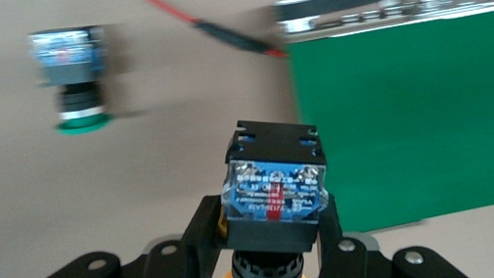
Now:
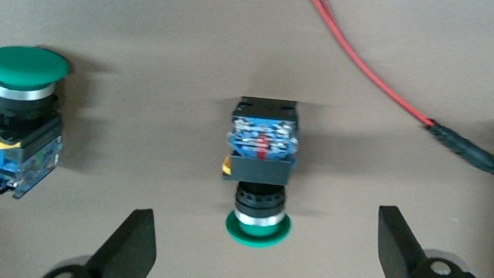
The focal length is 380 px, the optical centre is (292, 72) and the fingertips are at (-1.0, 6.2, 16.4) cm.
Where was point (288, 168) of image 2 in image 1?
[90, 67]
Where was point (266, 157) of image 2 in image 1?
[69, 61]
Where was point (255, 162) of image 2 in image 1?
[62, 67]
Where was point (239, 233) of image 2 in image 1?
[69, 126]
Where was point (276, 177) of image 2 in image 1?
[82, 76]
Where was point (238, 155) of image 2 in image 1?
[47, 65]
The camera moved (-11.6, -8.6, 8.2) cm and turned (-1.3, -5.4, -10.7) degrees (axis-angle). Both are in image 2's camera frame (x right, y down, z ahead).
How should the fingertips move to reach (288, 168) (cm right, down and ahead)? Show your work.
Match in image 1: (90, 67)
Lens distortion: small
With the camera's turn undone = (90, 67) rotated by (1.3, 5.4, 10.7) degrees = (138, 26)
Shift in x = 138 - 288 = -150 px
Pixels from centre = 138 - 292 = -154 px
Depth = (focal length * move right - pixels from centre * move ahead) / shift = (380 * (-11.6) - (-154) * 8.2) / (-150) = (-4408 - (-1262.8)) / (-150) = -3145.2 / (-150) = 21.0 cm
Right of the camera = (x - centre x) * depth / focal length = (288 - 292) * 21.0 / 380 = -0.2 cm
Down from the camera = (y - centre y) * depth / focal length = (168 - 72) * 21.0 / 380 = 5.3 cm
From the fingertips = (right, down, depth) - fingertips = (-0.2, 5.3, 21.0) - (-1.0, 6.2, 16.4) = (0.8, -0.9, 4.6) cm
Between the fingers? no
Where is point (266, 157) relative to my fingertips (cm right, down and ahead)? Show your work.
Match in image 1: (69, 61)
Lens distortion: small
With the camera's turn undone = (69, 61) rotated by (1.3, 5.4, 10.7) degrees = (120, 17)
Shift in x = 120 - 266 = -146 px
Pixels from centre = 120 - 292 = -172 px
Depth = (focal length * move right - pixels from centre * move ahead) / shift = (380 * (-11.6) - (-172) * 8.2) / (-146) = (-4408 - (-1410.4)) / (-146) = -2997.6 / (-146) = 20.5 cm
Right of the camera = (x - centre x) * depth / focal length = (266 - 292) * 20.5 / 380 = -1.4 cm
Down from the camera = (y - centre y) * depth / focal length = (157 - 72) * 20.5 / 380 = 4.6 cm
From the fingertips = (right, down, depth) - fingertips = (-1.4, 4.6, 20.5) - (-1.0, 6.2, 16.4) = (-0.4, -1.6, 4.1) cm
Between the fingers? no
